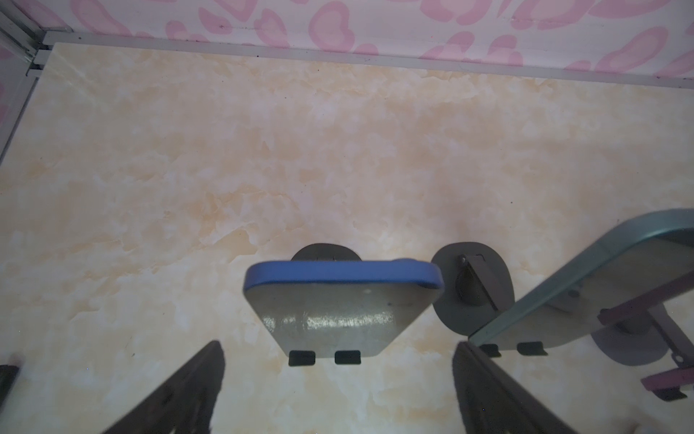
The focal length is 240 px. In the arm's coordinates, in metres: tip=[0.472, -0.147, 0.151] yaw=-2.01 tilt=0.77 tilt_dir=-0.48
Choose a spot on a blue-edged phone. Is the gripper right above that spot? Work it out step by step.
Blue-edged phone: pixel (338, 307)
Going straight down, the gripper lands at: (333, 340)
Error right in the image: about 0.001 m
Error up in the image: about 0.017 m
Image right, in the arm's axes = (cos(yaw), sin(yaw)) = (cos(-2.01), sin(-2.01)) = (-0.425, -0.905)
Image up, in the arm's axes = (-sin(yaw), cos(yaw)) = (0.905, -0.425)
Move = error right * image right + error up * image up = 0.001 * (-0.425, -0.905) + 0.017 * (0.905, -0.425) = (0.015, -0.008) m
Target = tip + move = (0.472, -0.147) + (0.015, -0.008) = (0.487, -0.155) m
Length of the move = sqrt(0.015^2 + (-0.008)^2) = 0.017 m
Lined up (within 0.02 m)? 0.017 < 0.02, so yes
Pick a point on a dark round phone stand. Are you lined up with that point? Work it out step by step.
Dark round phone stand: pixel (324, 252)
Going straight down, the gripper lands at: (333, 340)
Error right in the image: about -0.006 m
Error up in the image: about 0.061 m
Image right, in the arm's axes = (cos(yaw), sin(yaw)) = (cos(-2.01), sin(-2.01)) = (-0.425, -0.905)
Image up, in the arm's axes = (-sin(yaw), cos(yaw)) = (0.905, -0.425)
Move = error right * image right + error up * image up = -0.006 * (-0.425, -0.905) + 0.061 * (0.905, -0.425) = (0.058, -0.020) m
Target = tip + move = (0.472, -0.147) + (0.058, -0.020) = (0.530, -0.167) m
Length of the move = sqrt(0.058^2 + (-0.020)^2) = 0.061 m
Lined up (within 0.02 m)? 0.061 >= 0.02, so no
